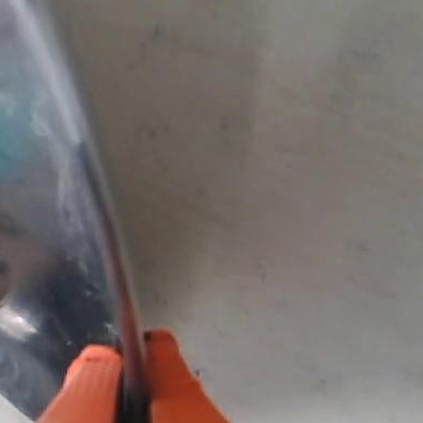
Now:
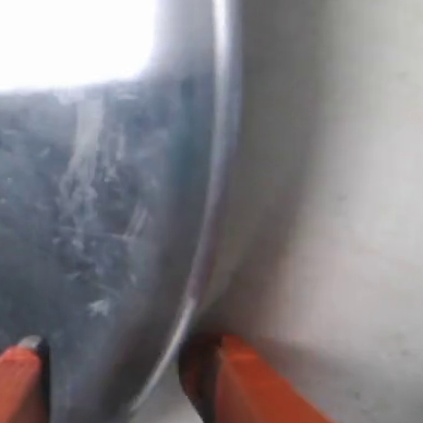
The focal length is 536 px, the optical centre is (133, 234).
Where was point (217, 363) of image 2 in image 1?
on the gripper
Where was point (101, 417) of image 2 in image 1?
hidden
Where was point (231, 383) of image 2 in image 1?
on the gripper
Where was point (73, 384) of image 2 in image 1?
hidden
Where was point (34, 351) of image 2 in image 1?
on the gripper
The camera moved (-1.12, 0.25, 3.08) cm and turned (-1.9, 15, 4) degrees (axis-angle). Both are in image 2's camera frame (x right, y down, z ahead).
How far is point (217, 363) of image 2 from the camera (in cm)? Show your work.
In image 1: it moves with the camera, so can't triangulate
Depth by eye ≈ 10.7 cm
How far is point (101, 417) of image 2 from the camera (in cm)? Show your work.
In image 1: hidden, so can't triangulate
Depth by eye ≈ 13.6 cm
